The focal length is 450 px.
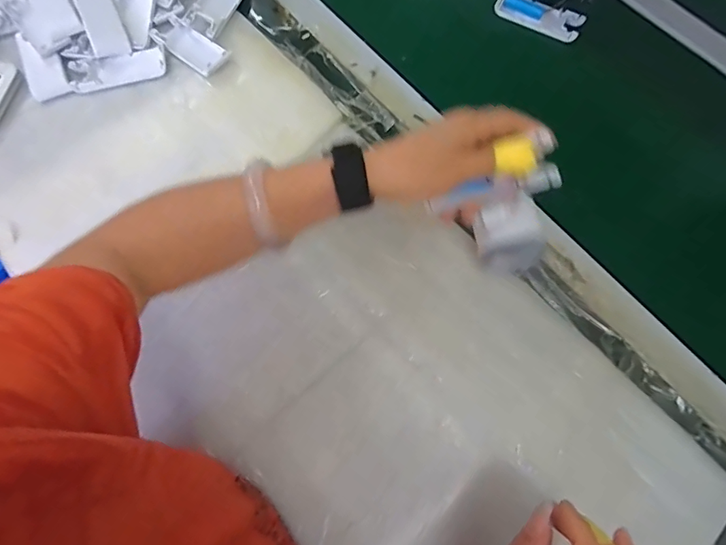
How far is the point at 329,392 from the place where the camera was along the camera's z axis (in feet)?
1.330

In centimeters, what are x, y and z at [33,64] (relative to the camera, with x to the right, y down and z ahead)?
(-36.3, -23.0, 49.3)

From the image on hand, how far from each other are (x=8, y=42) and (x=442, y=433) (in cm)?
63.2

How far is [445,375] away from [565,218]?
587mm

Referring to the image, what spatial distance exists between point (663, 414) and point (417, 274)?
24.0 centimetres

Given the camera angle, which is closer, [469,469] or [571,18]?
[469,469]

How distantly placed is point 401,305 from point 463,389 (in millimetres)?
91

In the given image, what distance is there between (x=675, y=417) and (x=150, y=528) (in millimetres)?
413

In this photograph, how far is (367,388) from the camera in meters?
0.404

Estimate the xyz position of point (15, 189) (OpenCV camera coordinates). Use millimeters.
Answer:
(-353, -85, 459)

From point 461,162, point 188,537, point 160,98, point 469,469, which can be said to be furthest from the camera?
point 160,98

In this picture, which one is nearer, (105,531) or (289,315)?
(105,531)

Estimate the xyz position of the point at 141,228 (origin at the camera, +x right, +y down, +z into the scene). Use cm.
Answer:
(-15.3, -3.1, 31.3)

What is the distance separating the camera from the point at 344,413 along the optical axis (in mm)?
399

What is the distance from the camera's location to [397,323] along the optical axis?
0.414 metres

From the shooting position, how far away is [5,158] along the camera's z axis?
1.543 feet

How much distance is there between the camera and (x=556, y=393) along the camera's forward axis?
389mm

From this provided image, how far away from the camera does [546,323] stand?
1.343 ft

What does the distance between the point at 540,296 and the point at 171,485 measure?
336 millimetres

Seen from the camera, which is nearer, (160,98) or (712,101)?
(160,98)

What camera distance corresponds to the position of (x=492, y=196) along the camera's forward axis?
0.357 meters

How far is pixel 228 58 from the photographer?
490mm

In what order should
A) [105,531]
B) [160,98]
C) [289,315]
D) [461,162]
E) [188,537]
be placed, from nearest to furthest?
[105,531], [188,537], [461,162], [289,315], [160,98]
